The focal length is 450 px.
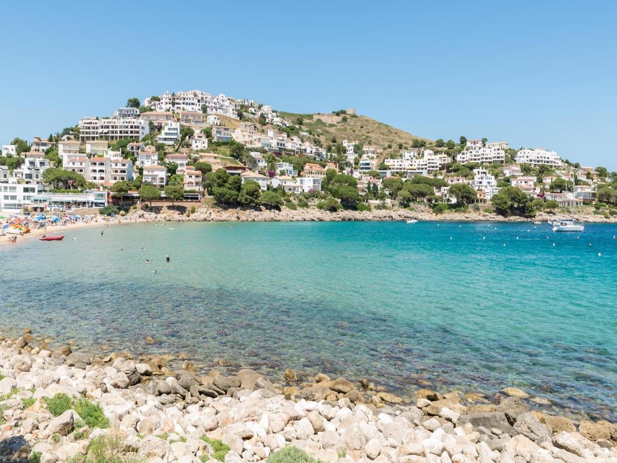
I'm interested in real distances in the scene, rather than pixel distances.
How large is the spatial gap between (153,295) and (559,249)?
5630 centimetres

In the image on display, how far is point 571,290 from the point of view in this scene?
107 ft

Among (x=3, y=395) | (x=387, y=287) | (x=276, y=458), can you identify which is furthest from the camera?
(x=387, y=287)

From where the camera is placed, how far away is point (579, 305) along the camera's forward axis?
2757 centimetres

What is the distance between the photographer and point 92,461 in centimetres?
729

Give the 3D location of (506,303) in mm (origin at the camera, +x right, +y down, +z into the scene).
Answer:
(12166, 4457, 28054)

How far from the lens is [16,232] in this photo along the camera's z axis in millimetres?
61163

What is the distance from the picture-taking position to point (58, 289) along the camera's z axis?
29753mm

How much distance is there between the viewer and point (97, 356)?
57.3ft

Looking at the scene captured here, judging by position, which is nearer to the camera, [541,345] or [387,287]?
[541,345]

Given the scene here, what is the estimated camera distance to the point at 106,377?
14.0m

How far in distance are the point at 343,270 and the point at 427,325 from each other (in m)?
17.9

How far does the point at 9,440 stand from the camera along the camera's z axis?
7.93 metres

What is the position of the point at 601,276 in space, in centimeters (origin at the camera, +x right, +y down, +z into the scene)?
(2526, 390, 3935)

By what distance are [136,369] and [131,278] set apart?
20.3 metres

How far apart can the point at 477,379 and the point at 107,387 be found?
470 inches

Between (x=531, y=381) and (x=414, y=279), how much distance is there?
2047 centimetres

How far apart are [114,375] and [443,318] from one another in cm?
1629

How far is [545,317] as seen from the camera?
24430mm

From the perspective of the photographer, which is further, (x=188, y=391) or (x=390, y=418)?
(x=188, y=391)

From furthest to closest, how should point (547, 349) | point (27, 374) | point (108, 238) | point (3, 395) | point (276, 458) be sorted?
1. point (108, 238)
2. point (547, 349)
3. point (27, 374)
4. point (3, 395)
5. point (276, 458)

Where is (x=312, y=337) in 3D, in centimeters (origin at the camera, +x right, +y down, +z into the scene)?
(16, 475, 2029)

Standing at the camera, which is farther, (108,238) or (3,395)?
(108,238)
